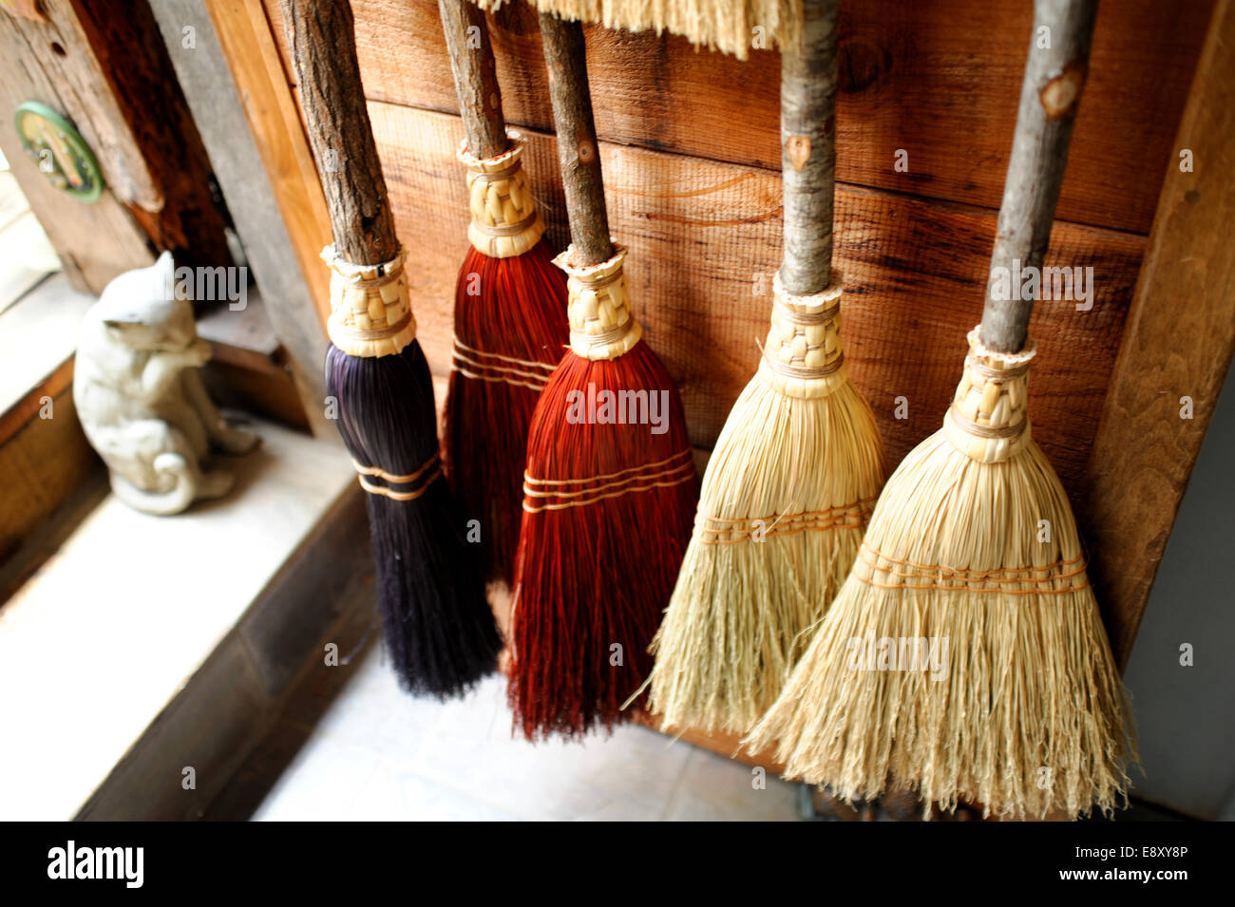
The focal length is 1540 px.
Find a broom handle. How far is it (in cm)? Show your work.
Location: (577, 141)
Edges: (555, 17), (594, 262)
Apparent size = √((594 − 555)² + (262 − 17)²) = 248 px
Physical size ≈ 19.0 cm
Distance from the camera = focal length × physical size / apparent size = 1540 × 19.0 / 248 = 118.0 cm
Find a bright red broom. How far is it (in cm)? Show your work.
Location: (594, 464)
Edges: (579, 29), (594, 726)
Apparent size = √((594 − 579)² + (726 − 29)²) = 697 px
Physical size ≈ 60.6 cm
Distance from the camera = focal length × physical size / apparent size = 1540 × 60.6 / 697 = 133.9 cm
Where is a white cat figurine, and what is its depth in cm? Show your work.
Location: (149, 392)
Edges: (123, 274), (177, 511)
Apparent size = √((177 − 123)² + (511 − 274)²) = 243 px
Physical size ≈ 26.5 cm
Distance from the camera = focal length × physical size / apparent size = 1540 × 26.5 / 243 = 167.9 cm
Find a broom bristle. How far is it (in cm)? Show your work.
Location: (987, 623)
Edges: (942, 804), (972, 334)
Apparent size = √((972 − 942)² + (804 − 334)²) = 471 px
Physical size ≈ 37.8 cm
Distance from the camera = focal length × physical size / apparent size = 1540 × 37.8 / 471 = 123.6 cm
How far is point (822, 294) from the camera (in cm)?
115.4
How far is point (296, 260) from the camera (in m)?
1.589
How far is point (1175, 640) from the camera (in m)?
1.450
